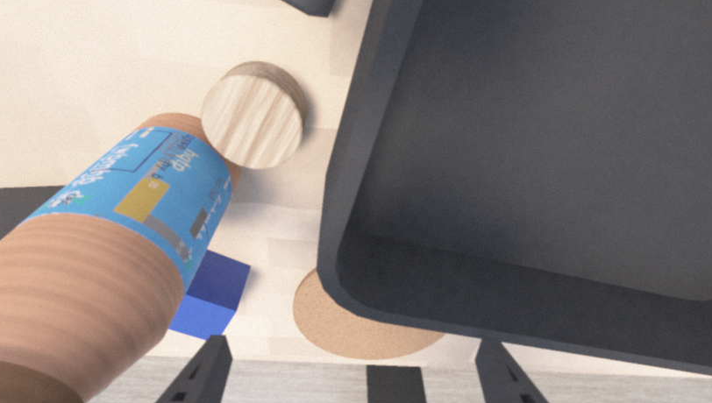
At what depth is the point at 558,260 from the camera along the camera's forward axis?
19.9 cm

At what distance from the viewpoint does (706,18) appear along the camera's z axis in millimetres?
128

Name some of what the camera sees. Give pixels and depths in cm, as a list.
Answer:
- block (211, 296): 17.5 cm
- bin (539, 173): 16.5 cm
- cylinder (255, 115): 12.8 cm
- bottle (102, 267): 8.5 cm

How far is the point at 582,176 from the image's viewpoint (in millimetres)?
167

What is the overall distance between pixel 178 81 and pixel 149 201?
61 mm

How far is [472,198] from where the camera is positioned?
0.568 ft

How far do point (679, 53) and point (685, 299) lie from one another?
0.549ft

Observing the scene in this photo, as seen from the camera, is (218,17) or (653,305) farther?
(653,305)

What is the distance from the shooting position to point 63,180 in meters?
0.168

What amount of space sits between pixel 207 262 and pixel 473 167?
5.66 inches

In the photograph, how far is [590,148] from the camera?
158mm

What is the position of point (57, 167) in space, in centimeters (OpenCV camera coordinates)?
(-13.7, -1.6, 16.3)

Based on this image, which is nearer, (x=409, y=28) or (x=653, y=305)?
(x=409, y=28)

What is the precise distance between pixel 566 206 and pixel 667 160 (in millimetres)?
46

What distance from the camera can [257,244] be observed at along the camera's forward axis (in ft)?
0.632

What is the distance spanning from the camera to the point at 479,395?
6.462ft

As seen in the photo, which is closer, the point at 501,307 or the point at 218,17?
the point at 218,17

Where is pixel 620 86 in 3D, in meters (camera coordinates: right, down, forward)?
(0.107, -0.047, 0.142)
